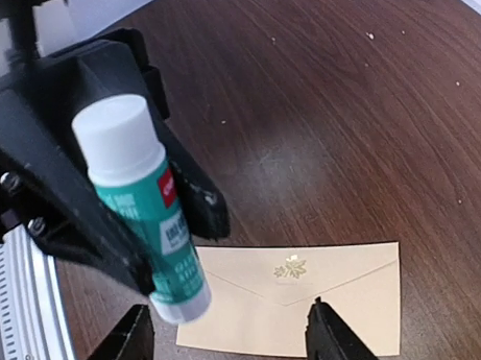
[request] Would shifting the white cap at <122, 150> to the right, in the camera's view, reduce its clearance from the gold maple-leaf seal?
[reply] yes
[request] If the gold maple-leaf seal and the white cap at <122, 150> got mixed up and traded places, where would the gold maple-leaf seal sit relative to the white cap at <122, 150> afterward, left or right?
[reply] left
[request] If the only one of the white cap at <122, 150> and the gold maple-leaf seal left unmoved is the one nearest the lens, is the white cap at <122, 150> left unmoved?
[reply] yes
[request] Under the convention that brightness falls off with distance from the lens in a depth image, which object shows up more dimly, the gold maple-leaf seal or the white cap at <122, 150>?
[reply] the gold maple-leaf seal
